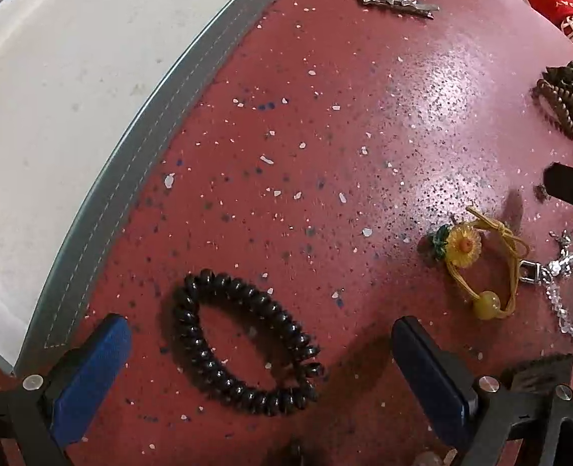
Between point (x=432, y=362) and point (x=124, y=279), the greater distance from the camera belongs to point (x=124, y=279).
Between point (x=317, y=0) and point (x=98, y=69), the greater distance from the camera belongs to point (x=317, y=0).
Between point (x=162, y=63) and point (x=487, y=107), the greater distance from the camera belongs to point (x=487, y=107).
